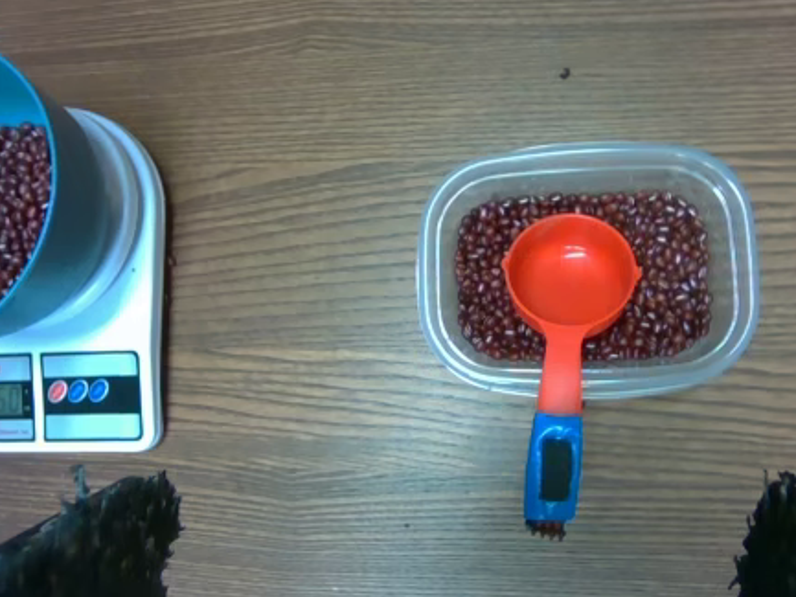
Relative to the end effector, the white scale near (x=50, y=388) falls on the left.
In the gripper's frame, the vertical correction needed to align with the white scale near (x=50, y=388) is 14 centimeters down.
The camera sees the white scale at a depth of 37 centimeters.
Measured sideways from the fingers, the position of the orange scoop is 5 centimeters right.
